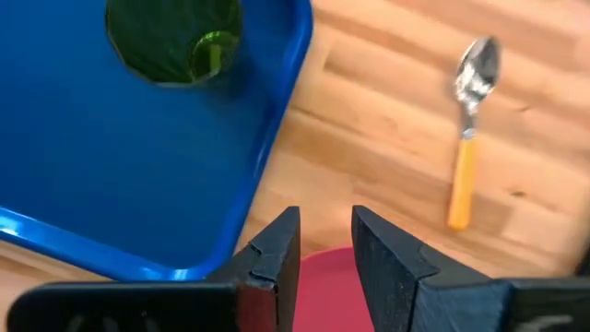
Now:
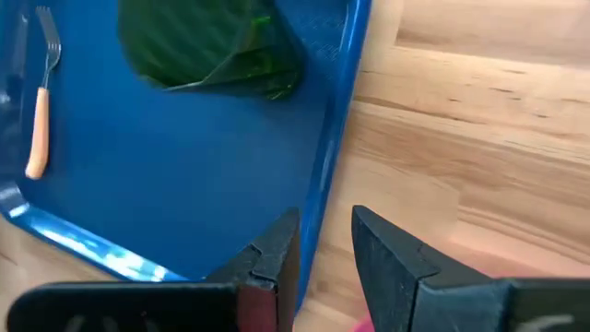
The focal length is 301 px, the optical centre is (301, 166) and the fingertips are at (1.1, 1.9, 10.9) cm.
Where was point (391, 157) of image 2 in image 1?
[307, 154]
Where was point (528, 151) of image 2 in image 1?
[397, 161]
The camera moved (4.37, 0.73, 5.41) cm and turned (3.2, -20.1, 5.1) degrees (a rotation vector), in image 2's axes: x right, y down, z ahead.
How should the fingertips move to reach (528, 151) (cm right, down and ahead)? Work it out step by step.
In image 1: (397, 161)
Lens distortion: small
With the camera's turn undone = (397, 161) rotated by (-3.2, 20.1, -5.1) degrees = (534, 163)
Shift in y = 163 - 151 = 12 px
Pixels from centre = 163 - 166 = -3 px
Depth = (focal length · move down - pixels from centre · move ahead) / shift = (301 · 0.73 - (-3) · 5.41) / 12 = (219.73 - (-16.23)) / 12 = 235.96 / 12 = 19.7 cm
Right of the camera ≈ 15.1 cm
Down from the camera ≈ -1.0 cm
From the fingertips = (right, down, depth) - fingertips = (15.1, -1.0, 19.7) - (1.1, 1.9, 10.9) = (14.0, -2.9, 8.8) cm
Between the fingers? no
